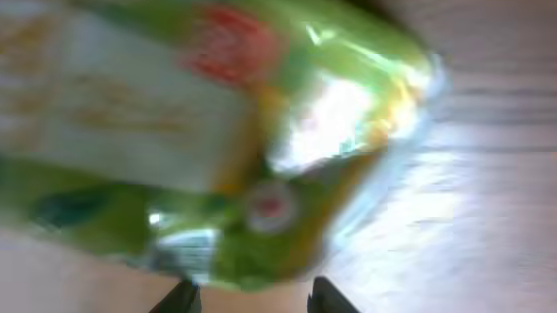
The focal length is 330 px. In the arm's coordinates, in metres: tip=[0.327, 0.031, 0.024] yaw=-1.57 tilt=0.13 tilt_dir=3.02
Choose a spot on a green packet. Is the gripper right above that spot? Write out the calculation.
Green packet: at (169, 122)
Going straight down, the gripper lands at: (255, 211)
Gap right in the picture ≈ -0.026 m
Gap up in the picture ≈ 0.038 m
Picture right, in the arm's axes = (cos(yaw), sin(yaw)) = (cos(-1.57), sin(-1.57)) = (0.001, -1.000)
Picture up, in the arm's axes = (-sin(yaw), cos(yaw)) = (1.000, 0.001)
Move = gap right × picture right + gap up × picture up = -0.026 × (0.001, -1.000) + 0.038 × (1.000, 0.001) = (0.038, 0.026) m
New position = tip + move = (0.327, 0.031) + (0.038, 0.026) = (0.365, 0.057) m
Distance to move = √(0.038² + 0.026²) = 0.046 m
Lined up (within 0.02 m)? 0.046 ≥ 0.02, so no
